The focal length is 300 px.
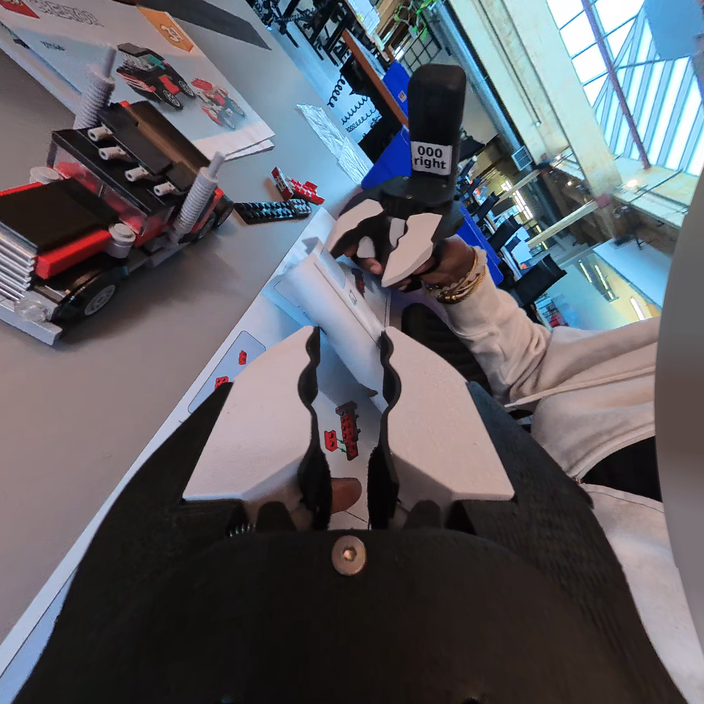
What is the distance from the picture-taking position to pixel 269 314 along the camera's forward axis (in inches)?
7.50

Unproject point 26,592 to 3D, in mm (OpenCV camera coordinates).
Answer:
(-85, 62, 77)

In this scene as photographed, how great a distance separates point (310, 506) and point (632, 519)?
0.856ft

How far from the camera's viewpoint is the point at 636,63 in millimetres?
4429

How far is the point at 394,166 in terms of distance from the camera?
1.536 ft

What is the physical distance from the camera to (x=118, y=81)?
19.1cm

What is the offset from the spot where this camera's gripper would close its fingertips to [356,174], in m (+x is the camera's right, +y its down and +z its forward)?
(0.009, -0.298, 0.368)

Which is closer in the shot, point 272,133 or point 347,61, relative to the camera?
point 272,133

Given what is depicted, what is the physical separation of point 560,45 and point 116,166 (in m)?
7.645

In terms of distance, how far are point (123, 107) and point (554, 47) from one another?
7.596 metres

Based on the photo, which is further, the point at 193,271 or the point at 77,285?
the point at 193,271

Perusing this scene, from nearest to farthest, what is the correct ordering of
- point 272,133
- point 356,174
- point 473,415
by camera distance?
point 473,415, point 272,133, point 356,174

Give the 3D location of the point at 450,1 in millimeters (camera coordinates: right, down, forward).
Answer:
(1636, -5824, 4910)

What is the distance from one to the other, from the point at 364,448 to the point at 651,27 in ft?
15.243

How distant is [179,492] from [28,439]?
0.068 m

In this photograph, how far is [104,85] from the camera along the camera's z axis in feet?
0.320

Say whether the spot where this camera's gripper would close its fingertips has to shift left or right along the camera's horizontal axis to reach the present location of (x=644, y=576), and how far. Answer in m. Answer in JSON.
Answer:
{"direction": "right", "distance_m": 0.206}

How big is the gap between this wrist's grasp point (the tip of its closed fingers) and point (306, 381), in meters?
0.053

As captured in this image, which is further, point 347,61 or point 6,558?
point 347,61

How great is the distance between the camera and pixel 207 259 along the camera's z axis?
6.95 inches

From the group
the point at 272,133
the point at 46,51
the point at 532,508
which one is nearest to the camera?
the point at 532,508

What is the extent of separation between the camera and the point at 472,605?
4.4cm

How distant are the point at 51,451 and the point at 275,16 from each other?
5.196 m

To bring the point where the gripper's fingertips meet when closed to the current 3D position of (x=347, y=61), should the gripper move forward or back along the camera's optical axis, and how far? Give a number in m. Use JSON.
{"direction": "forward", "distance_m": 1.327}

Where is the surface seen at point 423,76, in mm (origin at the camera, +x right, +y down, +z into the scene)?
(55, -210, 225)

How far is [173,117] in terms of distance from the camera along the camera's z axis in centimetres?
21.6

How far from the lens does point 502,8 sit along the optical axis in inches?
188.92
